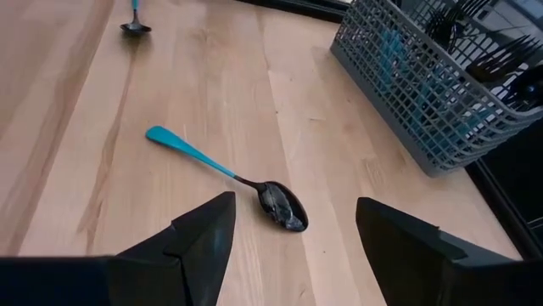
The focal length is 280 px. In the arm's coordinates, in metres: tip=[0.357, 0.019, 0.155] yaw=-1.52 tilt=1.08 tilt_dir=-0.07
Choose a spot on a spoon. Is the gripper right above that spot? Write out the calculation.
Spoon: at (280, 203)
Spot straight below the gripper: (243, 298)
Offset right in the image ≈ 0.029 m
Offset up in the image ≈ 0.087 m
Image right, in the arm's axes = (cos(yaw), sin(yaw)) = (cos(-1.52), sin(-1.52)) = (0.051, -0.999)
Image up, in the arm's axes = (-sin(yaw), cos(yaw)) = (0.999, 0.051)
Move = offset right × image right + offset up × image up = 0.029 × (0.051, -0.999) + 0.087 × (0.999, 0.051) = (0.088, -0.025) m
Target = tip + move = (0.357, 0.019) + (0.088, -0.025) = (0.445, -0.006) m
Distance to move = √(0.088² + (-0.025)²) = 0.091 m
Lined up (within 0.02 m)? 0.091 ≥ 0.02, so no
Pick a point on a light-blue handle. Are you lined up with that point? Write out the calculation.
Light-blue handle: at (157, 134)
Spot straight below the gripper: (243, 298)
Offset right in the image ≈ -0.107 m
Offset up in the image ≈ 0.151 m
Image right, in the arm's axes = (cos(yaw), sin(yaw)) = (cos(-1.52), sin(-1.52)) = (0.051, -0.999)
Image up, in the arm's axes = (-sin(yaw), cos(yaw)) = (0.999, 0.051)
Move = offset right × image right + offset up × image up = -0.107 × (0.051, -0.999) + 0.151 × (0.999, 0.051) = (0.145, 0.115) m
Target = tip + move = (0.357, 0.019) + (0.145, 0.115) = (0.502, 0.134) m
Distance to move = √(0.145² + 0.115²) = 0.185 m
Lined up (within 0.02 m)? 0.185 ≥ 0.02, so no
